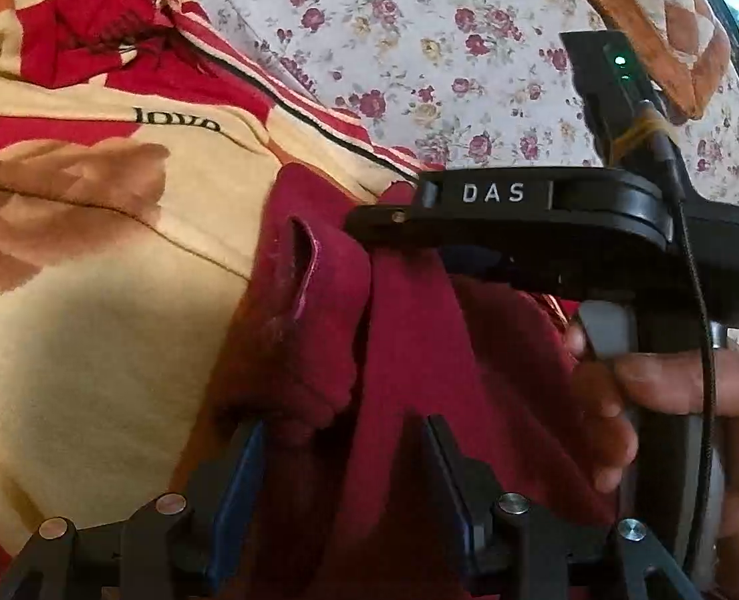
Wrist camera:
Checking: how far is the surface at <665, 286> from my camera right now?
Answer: approx. 107 mm
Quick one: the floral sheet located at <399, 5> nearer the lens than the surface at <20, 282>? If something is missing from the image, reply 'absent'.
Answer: nope
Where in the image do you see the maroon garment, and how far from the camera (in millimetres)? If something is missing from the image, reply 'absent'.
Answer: <412, 353>, 140 mm
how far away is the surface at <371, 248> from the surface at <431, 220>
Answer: approx. 41 mm
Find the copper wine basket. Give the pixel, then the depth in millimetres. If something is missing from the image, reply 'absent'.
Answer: absent
